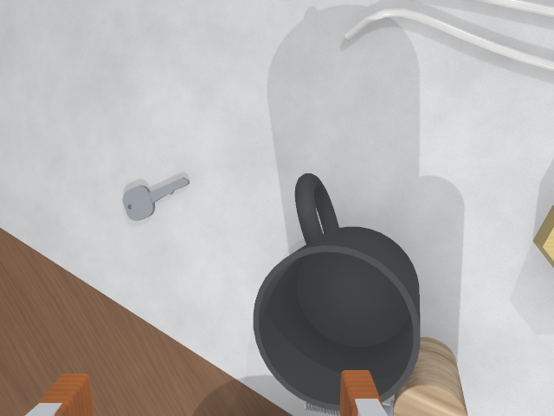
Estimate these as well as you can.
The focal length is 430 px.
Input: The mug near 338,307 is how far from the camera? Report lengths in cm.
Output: The mug near 338,307 sits about 27.4 cm away.
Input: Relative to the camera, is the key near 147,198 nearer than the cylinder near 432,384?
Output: No.
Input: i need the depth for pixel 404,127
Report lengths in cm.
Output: The depth is 25.7 cm.
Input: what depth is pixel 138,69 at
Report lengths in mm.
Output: About 311 mm.
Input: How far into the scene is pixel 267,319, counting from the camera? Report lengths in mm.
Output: I'd estimate 226 mm.
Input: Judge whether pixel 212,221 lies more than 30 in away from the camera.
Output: No.
